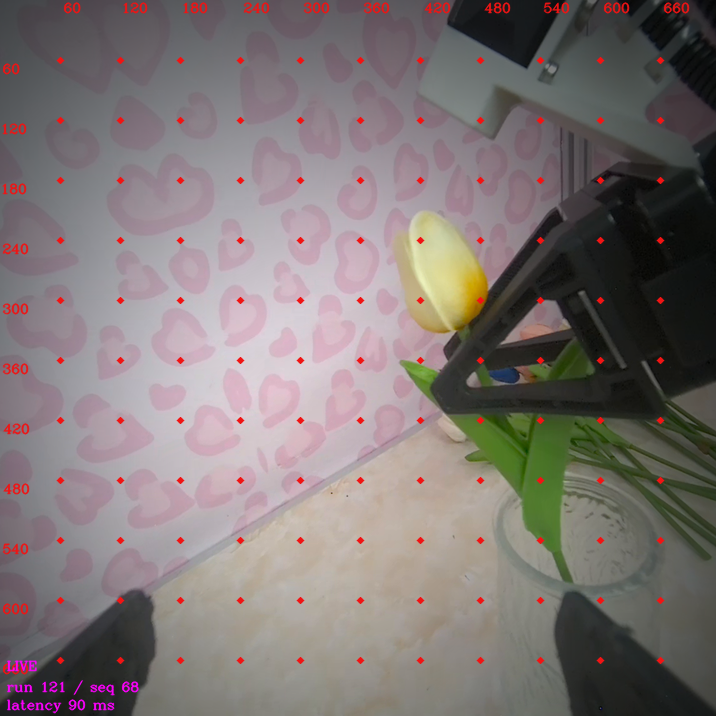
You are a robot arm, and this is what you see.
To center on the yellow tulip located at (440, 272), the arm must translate right.
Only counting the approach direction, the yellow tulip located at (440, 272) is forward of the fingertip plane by 92 mm.
